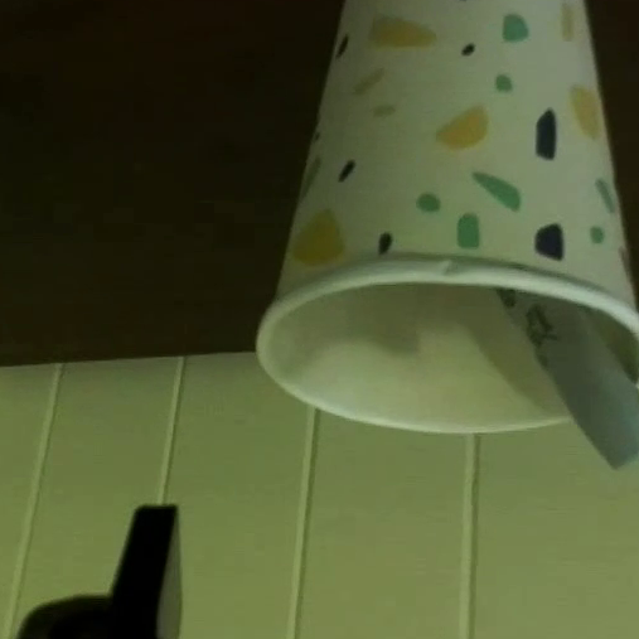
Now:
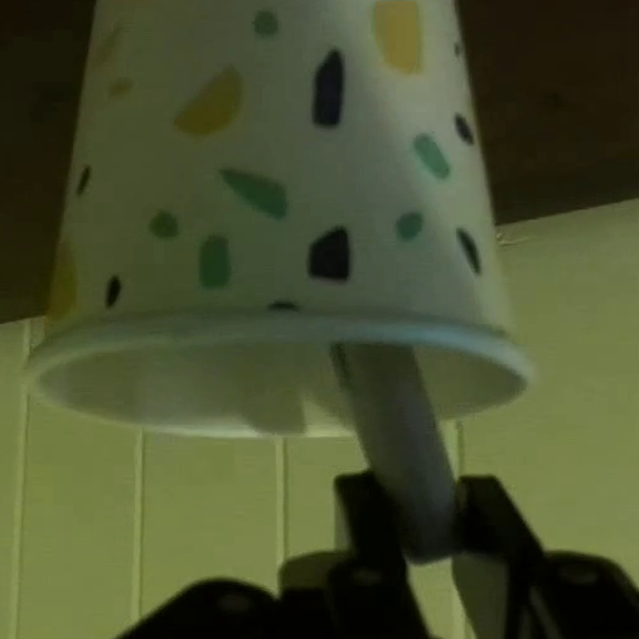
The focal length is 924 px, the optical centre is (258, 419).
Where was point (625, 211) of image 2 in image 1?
hidden
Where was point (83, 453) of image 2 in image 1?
[102, 488]
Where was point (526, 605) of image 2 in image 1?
on the gripper
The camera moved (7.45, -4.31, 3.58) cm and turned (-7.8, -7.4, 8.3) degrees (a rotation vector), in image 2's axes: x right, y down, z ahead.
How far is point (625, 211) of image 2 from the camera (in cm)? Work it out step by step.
In image 1: hidden, so can't triangulate
Depth by eye ~ 36.9 cm
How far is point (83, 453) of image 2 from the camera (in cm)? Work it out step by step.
In image 1: (102, 488)
Lens distortion: small
With the camera's turn undone = (102, 488) rotated by (7.8, 7.4, -8.3) degrees = (225, 375)
Shift in x = 225 - 83 = 142 px
Pixels from centre = 225 - 258 = -33 px
Depth = (focal length * move right - pixels from centre * move ahead) / shift = (924 * 7.45 - (-33) * 3.58) / 142 = (6883.8 - (-118.14)) / 142 = 7001.94 / 142 = 49.3 cm
